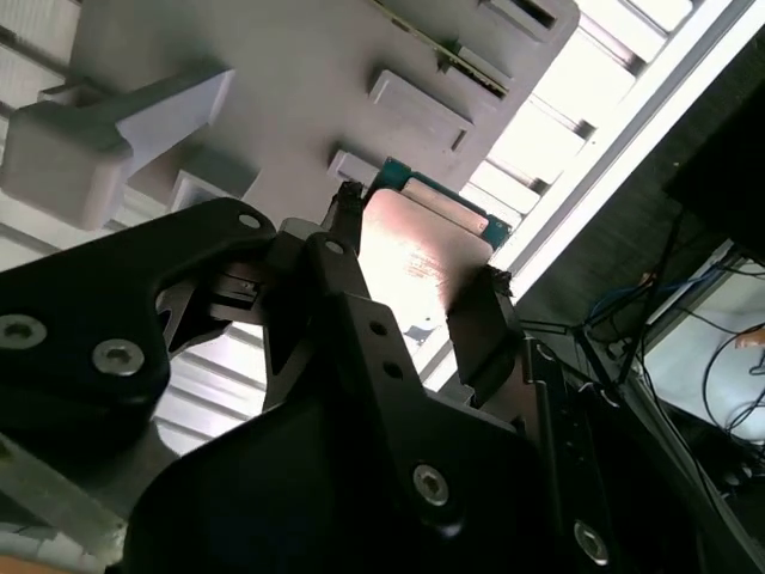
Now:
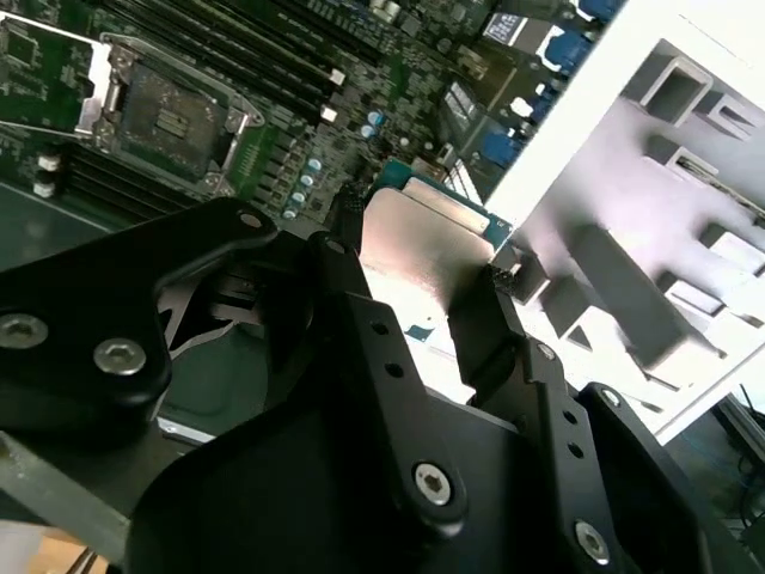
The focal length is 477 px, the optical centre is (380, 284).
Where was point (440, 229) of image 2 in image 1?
moved
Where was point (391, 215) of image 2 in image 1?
moved
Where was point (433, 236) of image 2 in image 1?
moved
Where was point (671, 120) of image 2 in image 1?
out of view
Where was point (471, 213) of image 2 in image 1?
moved
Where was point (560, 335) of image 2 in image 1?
hidden
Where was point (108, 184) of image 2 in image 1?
out of view
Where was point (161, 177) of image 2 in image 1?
out of view
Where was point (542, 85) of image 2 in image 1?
out of view
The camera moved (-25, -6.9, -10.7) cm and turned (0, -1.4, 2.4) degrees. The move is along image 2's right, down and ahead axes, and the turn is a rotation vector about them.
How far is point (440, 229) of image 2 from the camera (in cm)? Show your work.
Same point in image 1: it moved, so can't triangulate
Depth ≈ 14.3 cm
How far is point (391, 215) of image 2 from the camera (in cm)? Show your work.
Same point in image 1: it moved, so can't triangulate
Depth ≈ 14.0 cm
